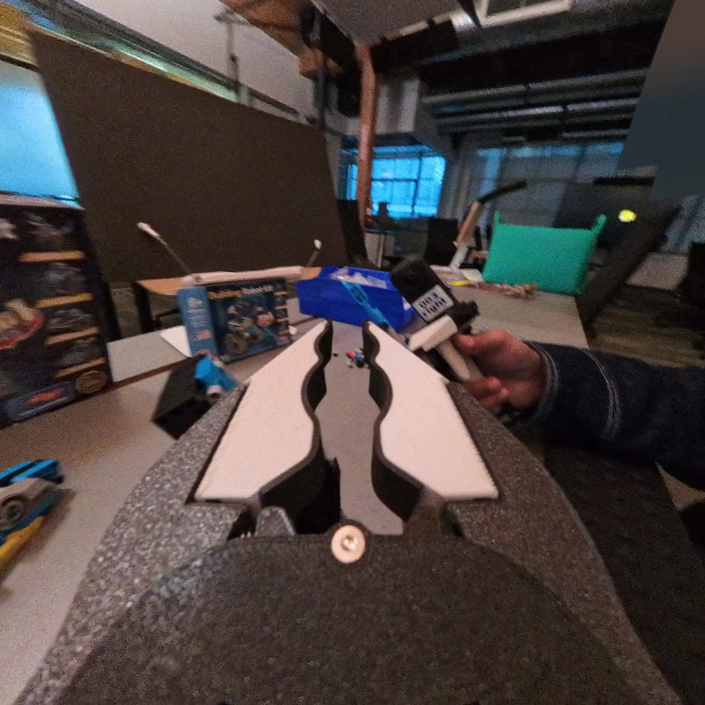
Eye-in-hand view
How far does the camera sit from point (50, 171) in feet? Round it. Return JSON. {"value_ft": 9}
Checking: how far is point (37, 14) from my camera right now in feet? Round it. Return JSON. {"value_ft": 9}
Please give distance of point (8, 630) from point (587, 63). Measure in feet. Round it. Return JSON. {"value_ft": 20}
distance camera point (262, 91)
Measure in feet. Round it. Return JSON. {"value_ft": 13}
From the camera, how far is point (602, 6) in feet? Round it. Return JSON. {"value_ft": 8}
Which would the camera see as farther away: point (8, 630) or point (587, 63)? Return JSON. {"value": "point (587, 63)"}
